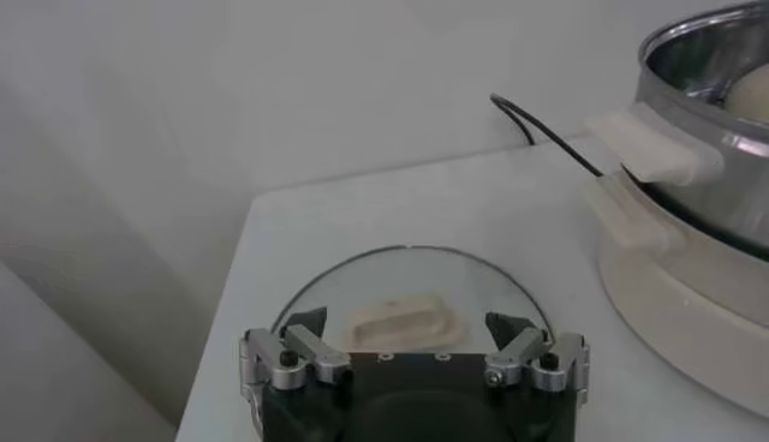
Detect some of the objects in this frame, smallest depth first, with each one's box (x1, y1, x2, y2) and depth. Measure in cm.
- glass pot lid: [273, 245, 552, 353], 33.0 cm
- stainless steel steamer pot: [634, 2, 769, 258], 33.9 cm
- black power cord: [490, 94, 603, 178], 54.4 cm

